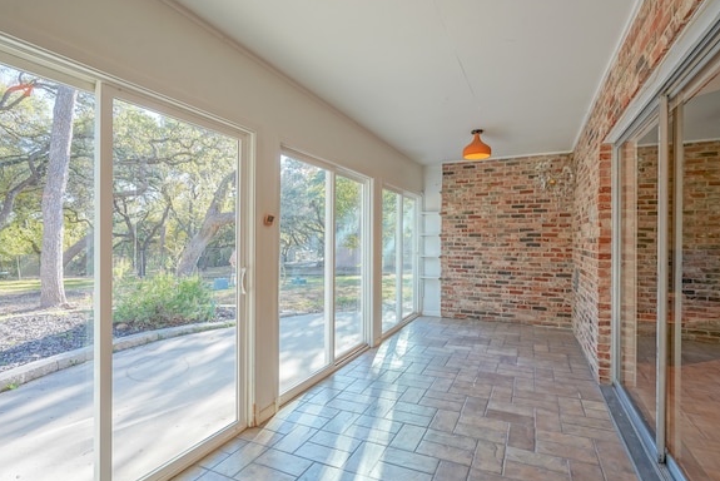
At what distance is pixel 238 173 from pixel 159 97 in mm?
690

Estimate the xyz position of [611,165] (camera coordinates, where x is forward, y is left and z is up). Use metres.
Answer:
(3.26, -2.22, 0.65)

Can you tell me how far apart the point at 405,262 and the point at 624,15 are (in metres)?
4.18

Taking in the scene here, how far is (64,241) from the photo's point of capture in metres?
1.57

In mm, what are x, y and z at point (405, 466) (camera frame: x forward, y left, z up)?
(2105, -262, -1327)

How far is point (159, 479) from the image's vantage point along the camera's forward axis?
1.90 metres

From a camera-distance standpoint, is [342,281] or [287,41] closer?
[287,41]

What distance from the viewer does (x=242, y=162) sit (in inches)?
98.0

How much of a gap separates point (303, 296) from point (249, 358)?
0.86 m

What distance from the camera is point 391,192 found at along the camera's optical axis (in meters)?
5.18

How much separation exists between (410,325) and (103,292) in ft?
15.1

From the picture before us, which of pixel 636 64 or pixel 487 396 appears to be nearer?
pixel 636 64

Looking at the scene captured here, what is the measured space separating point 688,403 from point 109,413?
299cm

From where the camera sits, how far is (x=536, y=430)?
252 cm

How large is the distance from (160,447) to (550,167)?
5843mm

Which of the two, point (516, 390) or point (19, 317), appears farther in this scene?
point (516, 390)

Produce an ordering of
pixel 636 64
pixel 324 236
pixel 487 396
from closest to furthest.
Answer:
pixel 636 64 → pixel 487 396 → pixel 324 236

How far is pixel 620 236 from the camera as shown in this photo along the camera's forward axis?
3068mm

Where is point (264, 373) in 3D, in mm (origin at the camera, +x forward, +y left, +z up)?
(2646, 711, -996)

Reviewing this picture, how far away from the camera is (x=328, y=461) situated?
84.2 inches

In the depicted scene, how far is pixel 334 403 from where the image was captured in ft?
9.54

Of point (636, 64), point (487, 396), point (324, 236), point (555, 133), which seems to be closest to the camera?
point (636, 64)

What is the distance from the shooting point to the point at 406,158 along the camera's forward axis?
5.68m
